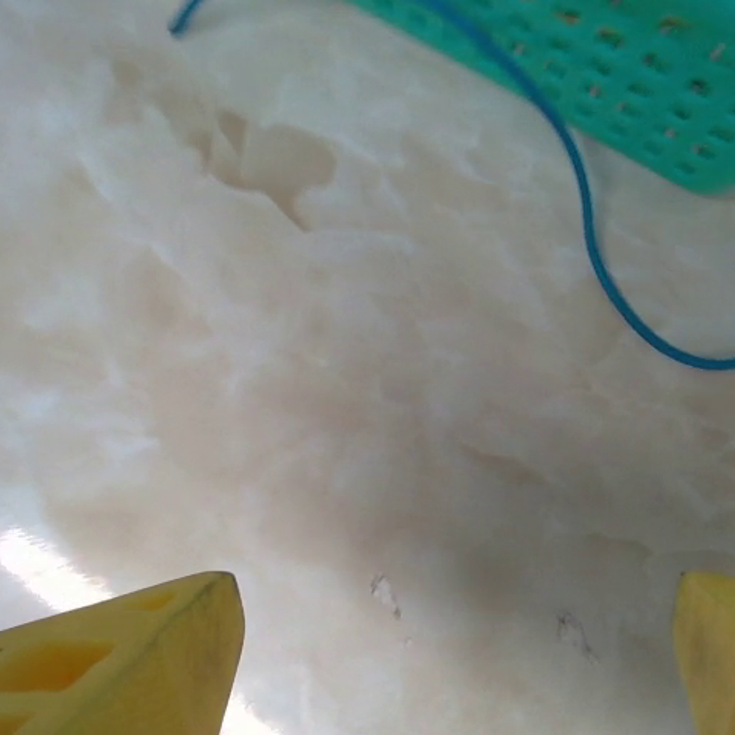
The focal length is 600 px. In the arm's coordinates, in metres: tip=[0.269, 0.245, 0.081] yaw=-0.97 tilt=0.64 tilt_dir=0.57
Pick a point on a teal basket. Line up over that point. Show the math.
Teal basket: pixel (721, 92)
Spot straight below the gripper: (450, 552)
Error right in the image ≈ 0.054 m
Error up in the image ≈ 0.096 m
Image right, in the arm's axes = (cos(yaw), sin(yaw)) = (cos(-0.97), sin(-0.97)) = (0.565, -0.825)
Image up, in the arm's axes = (-sin(yaw), cos(yaw)) = (0.825, 0.565)
Move = error right × image right + error up × image up = 0.054 × (0.565, -0.825) + 0.096 × (0.825, 0.565) = (0.110, 0.010) m
Goal = tip + move = (0.269, 0.245) + (0.110, 0.010) = (0.379, 0.255) m
Distance to move = √(0.110² + 0.010²) = 0.110 m
Lined up already (within 0.02 m)? 0.110 ≥ 0.02, so no
